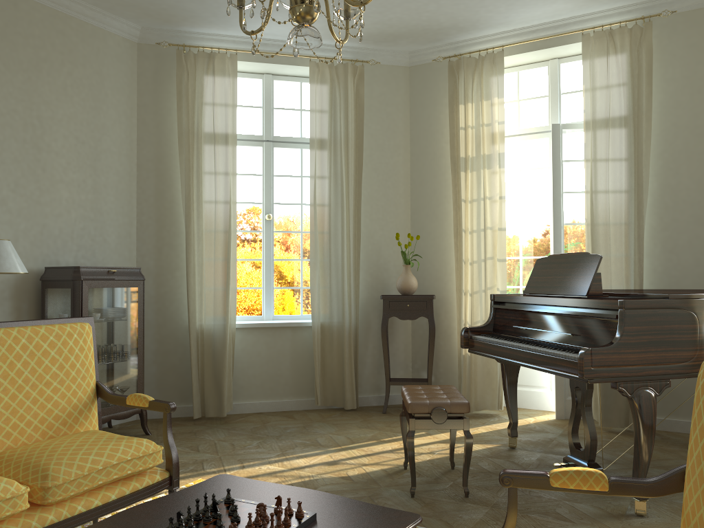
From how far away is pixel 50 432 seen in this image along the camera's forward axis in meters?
2.80

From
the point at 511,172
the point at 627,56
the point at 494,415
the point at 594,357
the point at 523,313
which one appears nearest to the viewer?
the point at 594,357

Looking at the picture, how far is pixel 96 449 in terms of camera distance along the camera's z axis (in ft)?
8.25

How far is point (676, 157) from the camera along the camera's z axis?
5.08 meters

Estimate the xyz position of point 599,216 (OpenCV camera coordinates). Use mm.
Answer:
(2104, -406, 5176)

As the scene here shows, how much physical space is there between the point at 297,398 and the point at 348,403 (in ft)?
1.69

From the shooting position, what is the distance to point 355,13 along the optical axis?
250 centimetres

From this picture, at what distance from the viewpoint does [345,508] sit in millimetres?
2069

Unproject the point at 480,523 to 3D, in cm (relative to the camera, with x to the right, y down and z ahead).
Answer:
(67, 135, 317)

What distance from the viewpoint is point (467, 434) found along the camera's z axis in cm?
354

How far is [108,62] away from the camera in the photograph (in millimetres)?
5413

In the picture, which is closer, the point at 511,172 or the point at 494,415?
the point at 494,415

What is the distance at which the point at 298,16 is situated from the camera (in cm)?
222

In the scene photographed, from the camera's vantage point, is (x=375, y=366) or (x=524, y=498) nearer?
(x=524, y=498)

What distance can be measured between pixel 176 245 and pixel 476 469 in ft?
11.0

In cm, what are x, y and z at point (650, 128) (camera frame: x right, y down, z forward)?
(247, -112, 504)

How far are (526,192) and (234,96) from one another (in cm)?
298

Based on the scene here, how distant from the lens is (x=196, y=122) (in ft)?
18.6

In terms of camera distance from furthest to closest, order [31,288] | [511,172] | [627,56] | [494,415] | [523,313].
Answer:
[511,172] > [494,415] > [627,56] > [31,288] > [523,313]

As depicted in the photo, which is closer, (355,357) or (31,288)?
(31,288)

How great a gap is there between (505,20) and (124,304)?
412 cm

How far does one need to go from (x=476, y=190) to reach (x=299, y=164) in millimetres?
1860

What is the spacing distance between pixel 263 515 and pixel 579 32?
515cm
